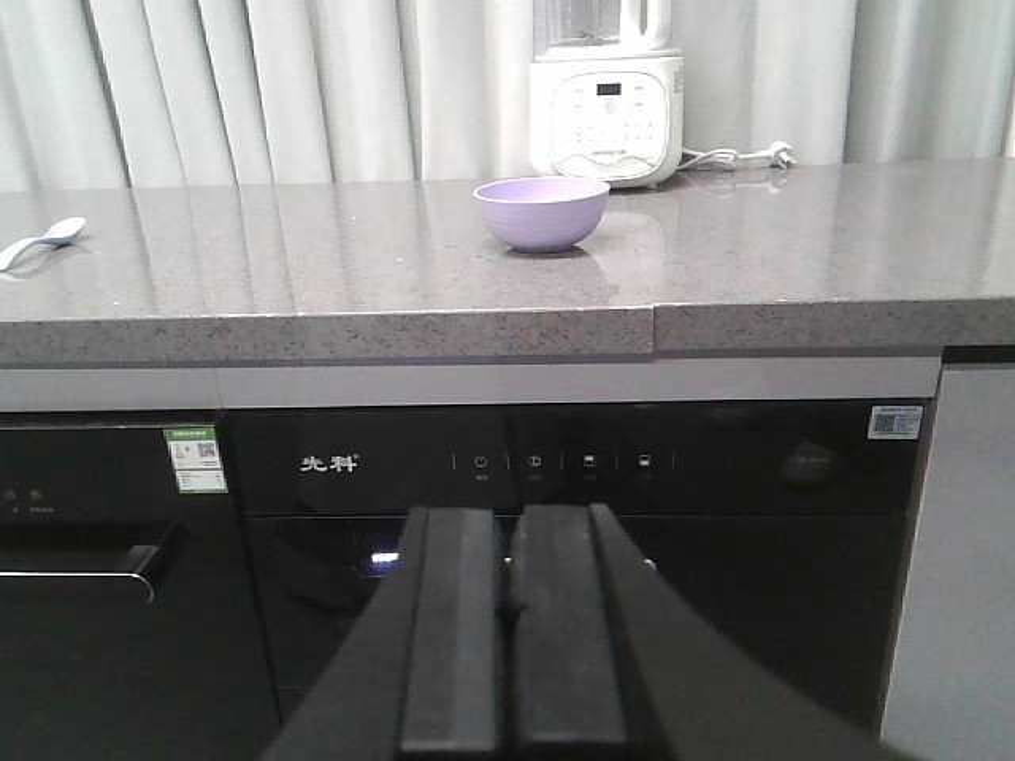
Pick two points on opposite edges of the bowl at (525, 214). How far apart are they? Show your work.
Actual span: about 11.6 cm
Opposite edges: (481, 214), (601, 214)
Apparent span = 601 - 481 = 120 px
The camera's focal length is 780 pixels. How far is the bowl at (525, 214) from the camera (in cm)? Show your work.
Depth = focal length * actual span / apparent span = 780 * 11.6 / 120 = 75.4 cm
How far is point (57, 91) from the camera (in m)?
1.236
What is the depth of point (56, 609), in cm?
76.6
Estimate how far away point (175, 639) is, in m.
0.781
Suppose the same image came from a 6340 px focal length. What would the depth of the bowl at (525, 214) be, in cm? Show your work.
Depth = focal length * actual span / apparent span = 6340 * 11.6 / 120 = 612.9 cm
